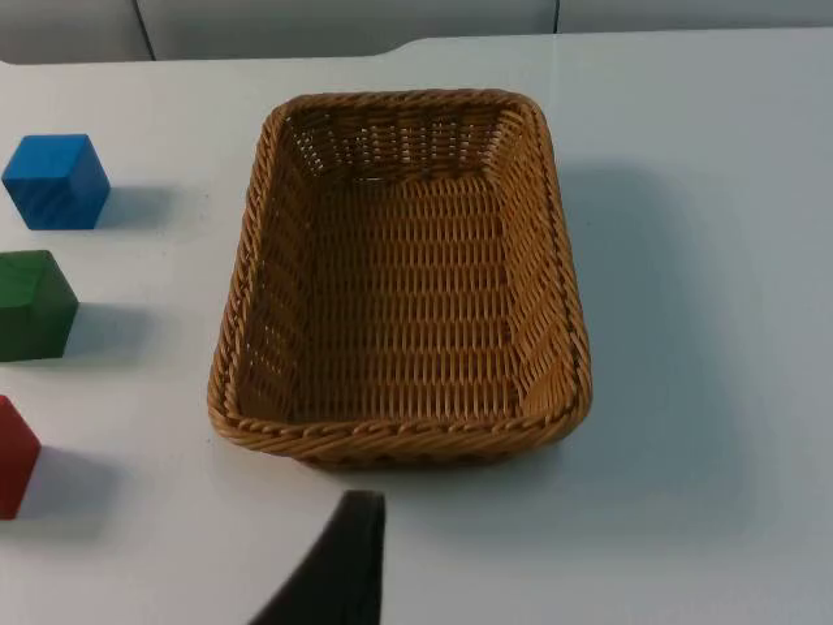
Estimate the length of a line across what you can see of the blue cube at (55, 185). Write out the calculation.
Physical size ≈ 6.9 cm
Edge pixels: (55, 136), (55, 229)
Size in the image = 229 - 136 = 93 px
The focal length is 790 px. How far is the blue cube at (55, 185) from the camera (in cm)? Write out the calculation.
Distance from the camera = focal length * physical size / size in the image = 790 * 6.9 / 93 = 58.6 cm
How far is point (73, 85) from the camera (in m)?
0.73
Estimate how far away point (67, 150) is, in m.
0.58
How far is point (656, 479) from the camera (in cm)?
44.2
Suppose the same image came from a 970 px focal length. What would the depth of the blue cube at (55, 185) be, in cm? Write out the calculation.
Distance from the camera = focal length * physical size / size in the image = 970 * 6.9 / 93 = 72.0 cm
